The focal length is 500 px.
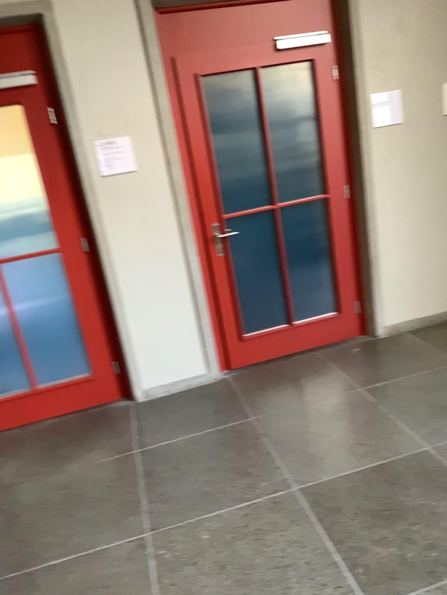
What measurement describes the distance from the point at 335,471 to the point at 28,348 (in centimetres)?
208

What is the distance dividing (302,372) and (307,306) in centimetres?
52

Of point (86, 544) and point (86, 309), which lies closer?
point (86, 544)

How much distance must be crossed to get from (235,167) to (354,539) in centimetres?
231

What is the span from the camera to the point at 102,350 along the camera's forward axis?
3346 mm

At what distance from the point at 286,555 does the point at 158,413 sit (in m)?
1.43

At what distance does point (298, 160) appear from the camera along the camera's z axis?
352cm

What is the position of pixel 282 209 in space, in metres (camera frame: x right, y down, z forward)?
(0.40, -0.60, 3.44)

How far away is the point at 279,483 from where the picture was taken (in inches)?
92.0

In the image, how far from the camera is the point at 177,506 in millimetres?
2293

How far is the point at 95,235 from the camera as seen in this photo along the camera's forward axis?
3111 mm

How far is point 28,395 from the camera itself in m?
3.31

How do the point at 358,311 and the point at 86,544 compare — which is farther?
the point at 358,311

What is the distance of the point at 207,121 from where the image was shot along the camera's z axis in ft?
10.3

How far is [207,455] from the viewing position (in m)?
2.64

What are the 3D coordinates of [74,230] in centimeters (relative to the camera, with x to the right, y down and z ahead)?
(-94, -41, 312)

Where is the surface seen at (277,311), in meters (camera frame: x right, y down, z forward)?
(0.38, 0.11, 3.61)

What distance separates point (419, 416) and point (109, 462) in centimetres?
170

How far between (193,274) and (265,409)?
993mm

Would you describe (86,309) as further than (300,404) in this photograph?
Yes

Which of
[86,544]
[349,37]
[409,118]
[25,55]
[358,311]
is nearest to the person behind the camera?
[86,544]

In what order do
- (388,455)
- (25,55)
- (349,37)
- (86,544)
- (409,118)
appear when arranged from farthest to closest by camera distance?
(409,118), (349,37), (25,55), (388,455), (86,544)

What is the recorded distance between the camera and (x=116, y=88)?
292 centimetres
